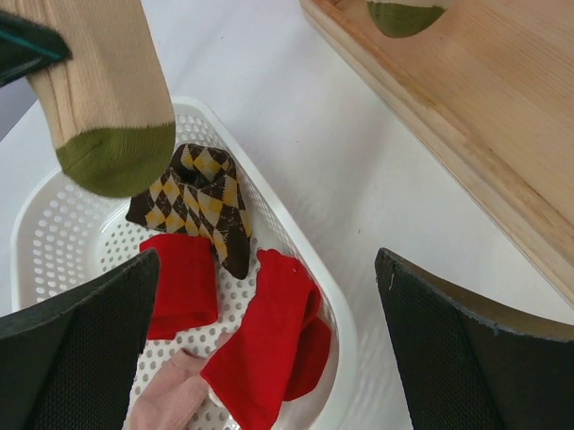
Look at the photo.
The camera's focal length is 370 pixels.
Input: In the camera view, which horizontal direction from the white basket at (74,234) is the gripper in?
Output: right
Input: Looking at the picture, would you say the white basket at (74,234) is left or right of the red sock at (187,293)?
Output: left
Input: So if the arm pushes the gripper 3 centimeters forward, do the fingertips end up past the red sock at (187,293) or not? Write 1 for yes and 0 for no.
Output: 0
